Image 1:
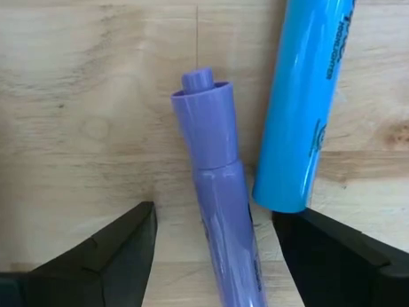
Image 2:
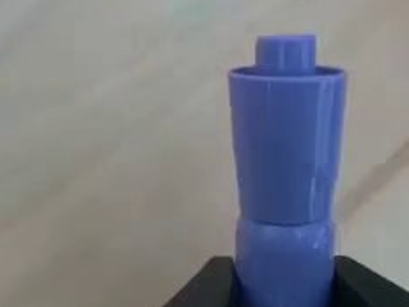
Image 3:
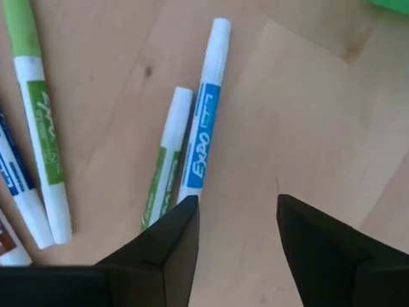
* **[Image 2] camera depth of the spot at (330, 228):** 9 centimetres
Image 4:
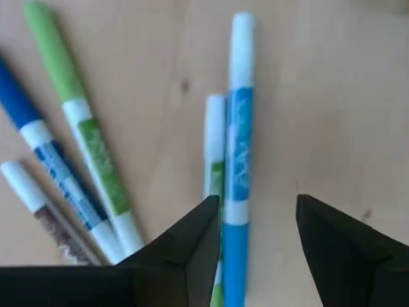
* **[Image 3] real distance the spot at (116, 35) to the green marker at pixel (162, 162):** 6 centimetres
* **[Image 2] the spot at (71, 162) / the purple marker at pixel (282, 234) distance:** 6 centimetres
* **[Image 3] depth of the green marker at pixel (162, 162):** 12 centimetres
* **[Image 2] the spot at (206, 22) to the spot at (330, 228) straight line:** 7 centimetres
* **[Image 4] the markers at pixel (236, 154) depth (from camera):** 11 centimetres
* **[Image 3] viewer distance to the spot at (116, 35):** 12 centimetres
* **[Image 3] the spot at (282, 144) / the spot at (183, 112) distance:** 5 centimetres
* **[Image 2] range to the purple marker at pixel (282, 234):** 9 centimetres
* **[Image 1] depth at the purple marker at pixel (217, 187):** 8 centimetres
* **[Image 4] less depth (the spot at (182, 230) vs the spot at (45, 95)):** the spot at (182, 230)
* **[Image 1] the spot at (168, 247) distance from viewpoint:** 10 centimetres
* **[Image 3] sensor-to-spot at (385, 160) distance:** 13 centimetres
